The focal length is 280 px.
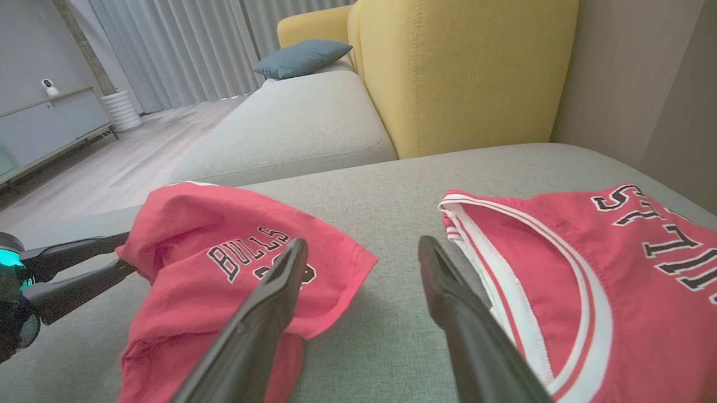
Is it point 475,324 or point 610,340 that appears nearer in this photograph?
point 475,324

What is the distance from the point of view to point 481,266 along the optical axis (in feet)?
0.688

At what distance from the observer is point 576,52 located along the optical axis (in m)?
0.476

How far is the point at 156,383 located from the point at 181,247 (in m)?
0.083

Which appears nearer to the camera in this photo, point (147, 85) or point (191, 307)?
point (191, 307)

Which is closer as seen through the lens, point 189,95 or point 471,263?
point 471,263

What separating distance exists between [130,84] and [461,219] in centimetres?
452.6

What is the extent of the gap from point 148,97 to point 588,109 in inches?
174.82

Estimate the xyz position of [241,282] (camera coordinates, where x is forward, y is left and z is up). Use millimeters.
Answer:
(170, 72, -37)

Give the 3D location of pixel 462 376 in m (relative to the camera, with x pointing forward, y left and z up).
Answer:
(0.068, -0.026, -0.038)

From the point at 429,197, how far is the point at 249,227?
0.214 m

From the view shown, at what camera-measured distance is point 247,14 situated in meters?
2.994

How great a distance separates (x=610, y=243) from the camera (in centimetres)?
19.9

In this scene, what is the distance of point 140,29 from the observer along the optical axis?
296.9 centimetres

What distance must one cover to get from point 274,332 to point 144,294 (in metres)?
0.270

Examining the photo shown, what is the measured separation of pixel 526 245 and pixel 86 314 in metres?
0.405

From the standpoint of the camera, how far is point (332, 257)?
0.195m

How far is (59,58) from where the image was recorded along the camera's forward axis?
233.7 centimetres

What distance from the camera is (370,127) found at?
0.699 meters

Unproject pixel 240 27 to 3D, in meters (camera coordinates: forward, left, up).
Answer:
(3.032, 1.325, 2.214)

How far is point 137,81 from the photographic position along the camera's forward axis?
3.267 metres

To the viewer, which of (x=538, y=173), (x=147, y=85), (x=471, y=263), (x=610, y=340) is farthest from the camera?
(x=147, y=85)

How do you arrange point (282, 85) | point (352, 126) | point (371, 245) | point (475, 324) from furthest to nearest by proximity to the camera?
point (282, 85), point (352, 126), point (371, 245), point (475, 324)
